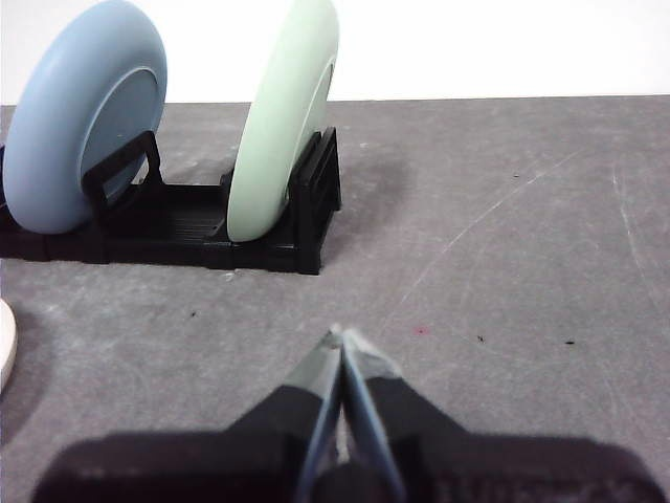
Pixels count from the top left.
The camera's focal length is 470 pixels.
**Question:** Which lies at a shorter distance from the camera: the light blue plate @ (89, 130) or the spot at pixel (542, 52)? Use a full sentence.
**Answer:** Of the light blue plate @ (89, 130) and the spot at pixel (542, 52), the one in front from the camera's view is the light blue plate @ (89, 130).

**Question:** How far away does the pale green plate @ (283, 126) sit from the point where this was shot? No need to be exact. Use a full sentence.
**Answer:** The distance between the lens and the pale green plate @ (283, 126) is 28 cm.

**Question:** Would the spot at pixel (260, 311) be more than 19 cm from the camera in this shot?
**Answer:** yes

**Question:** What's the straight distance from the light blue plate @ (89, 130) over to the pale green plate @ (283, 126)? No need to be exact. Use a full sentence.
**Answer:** The actual distance between the light blue plate @ (89, 130) and the pale green plate @ (283, 126) is close to 16 cm.

